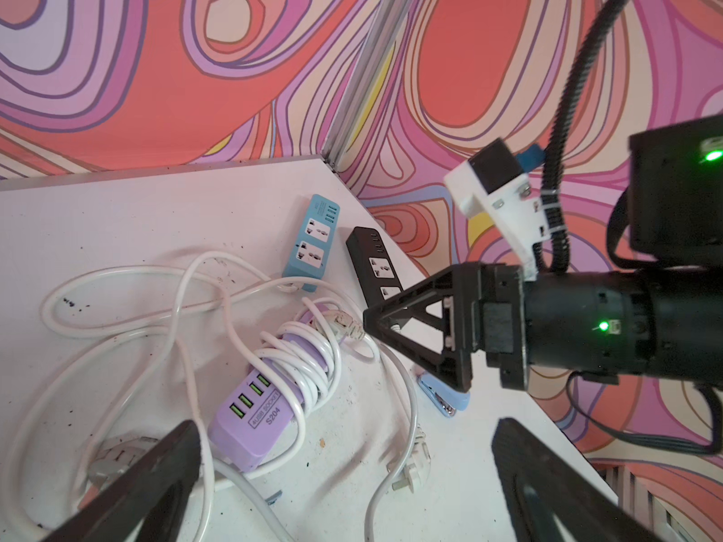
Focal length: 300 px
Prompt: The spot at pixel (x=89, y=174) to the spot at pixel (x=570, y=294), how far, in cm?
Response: 52.0 centimeters

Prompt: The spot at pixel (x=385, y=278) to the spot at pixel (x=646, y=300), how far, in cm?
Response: 29.9 centimeters

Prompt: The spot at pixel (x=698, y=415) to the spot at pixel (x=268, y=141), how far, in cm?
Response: 73.4 centimeters

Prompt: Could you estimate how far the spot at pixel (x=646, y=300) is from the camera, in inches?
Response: 6.7 inches

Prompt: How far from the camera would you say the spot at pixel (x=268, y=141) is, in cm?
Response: 53.7 centimeters

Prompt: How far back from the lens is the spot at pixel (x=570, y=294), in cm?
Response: 18.1 centimeters

